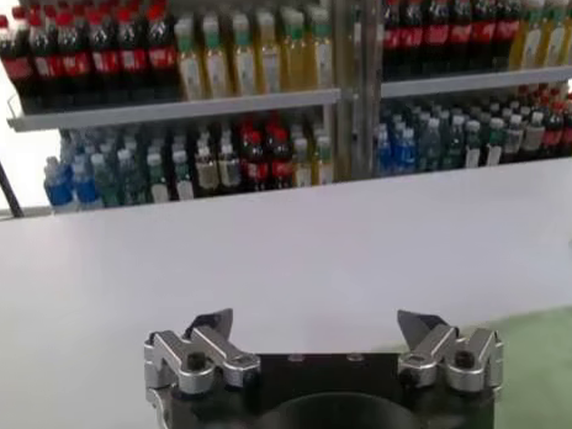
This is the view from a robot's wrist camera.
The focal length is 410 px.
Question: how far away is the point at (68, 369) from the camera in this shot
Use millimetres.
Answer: 286mm

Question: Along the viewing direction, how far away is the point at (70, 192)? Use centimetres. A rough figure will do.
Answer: 119cm

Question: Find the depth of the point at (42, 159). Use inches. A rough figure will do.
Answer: 66in

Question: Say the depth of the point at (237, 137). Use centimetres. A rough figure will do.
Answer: 127cm

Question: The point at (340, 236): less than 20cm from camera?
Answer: no

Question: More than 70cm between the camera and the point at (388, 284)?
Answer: no

